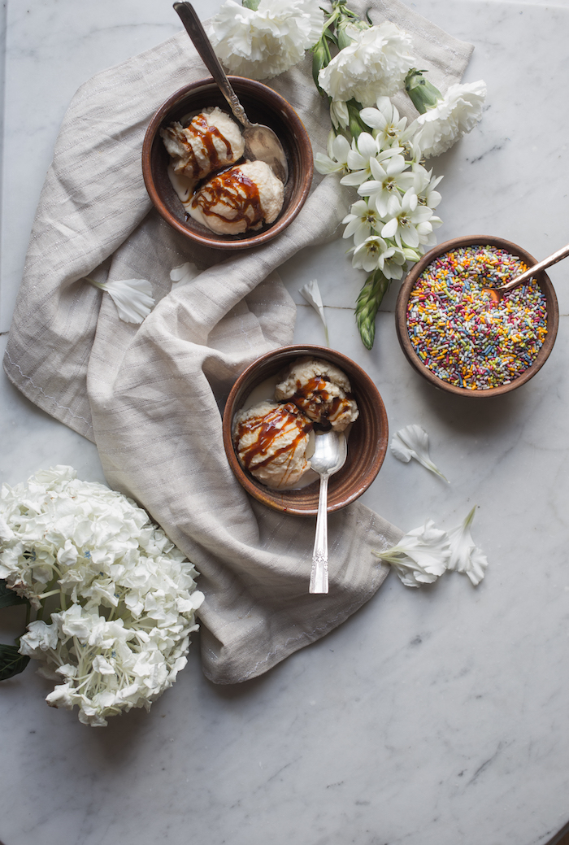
(1) How long is the ice cream scoop near (x=238, y=199) please? No need to be exact. Don't use digits.
Solution: seven centimetres
(2) Give the depth of the silver spoon near (x=324, y=468) relative to the camera. No need to be exact. Don't use digits.
Solution: fifty-nine centimetres
(3) How far is the bowl of sprinkles near (x=475, y=318) from me, looking through this camera? No need to be exact. Don't use digits.
Solution: fifty-nine centimetres
(4) What distance separates the ice cream scoop near (x=238, y=199) from the camera? No need to be exact. Don't use digits.
Solution: fifty-seven centimetres
(5) For a two-finger grasp, how wide is the ice cream scoop near (x=238, y=199)? No need to be exact. Don't use digits.
Solution: five centimetres
(6) Can you estimate how wide the brown ceramic bowl near (x=257, y=113) actually is? No need to be exact. Don't use digits.
Solution: thirteen centimetres
(7) Is the bowl of sprinkles near (x=475, y=318)'s width under 6 centimetres? Return a boolean.
Solution: false
